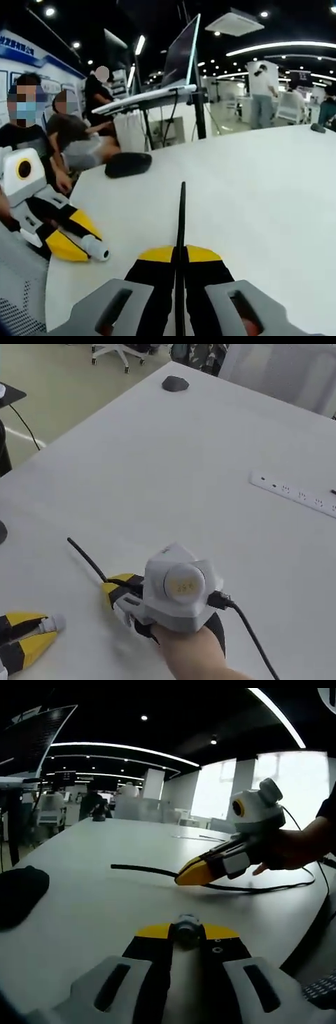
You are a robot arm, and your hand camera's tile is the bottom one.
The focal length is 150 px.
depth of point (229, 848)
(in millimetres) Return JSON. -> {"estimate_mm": 207}
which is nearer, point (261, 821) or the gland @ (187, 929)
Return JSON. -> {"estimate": "gland @ (187, 929)"}
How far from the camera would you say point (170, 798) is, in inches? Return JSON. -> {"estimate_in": 249.9}
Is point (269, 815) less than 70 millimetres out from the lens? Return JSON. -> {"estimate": false}
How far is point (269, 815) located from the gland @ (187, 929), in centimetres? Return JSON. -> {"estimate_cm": 16.8}
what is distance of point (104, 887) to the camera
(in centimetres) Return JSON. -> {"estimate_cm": 18.5}
